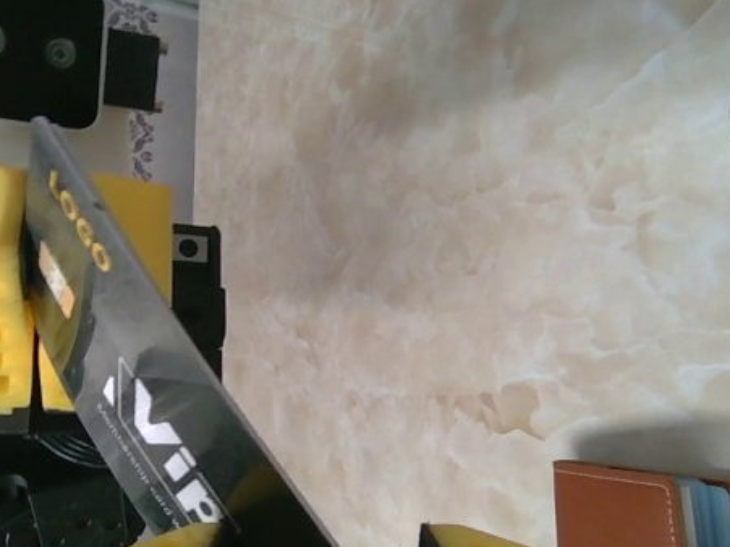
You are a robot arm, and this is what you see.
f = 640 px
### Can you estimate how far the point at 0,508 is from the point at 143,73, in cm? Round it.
19 centimetres

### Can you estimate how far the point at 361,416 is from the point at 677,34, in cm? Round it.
29 centimetres

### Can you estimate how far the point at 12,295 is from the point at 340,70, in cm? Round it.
41 centimetres

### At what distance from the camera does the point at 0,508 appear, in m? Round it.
0.25 metres

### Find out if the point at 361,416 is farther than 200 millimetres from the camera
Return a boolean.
true

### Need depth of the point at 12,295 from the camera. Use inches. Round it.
4 inches

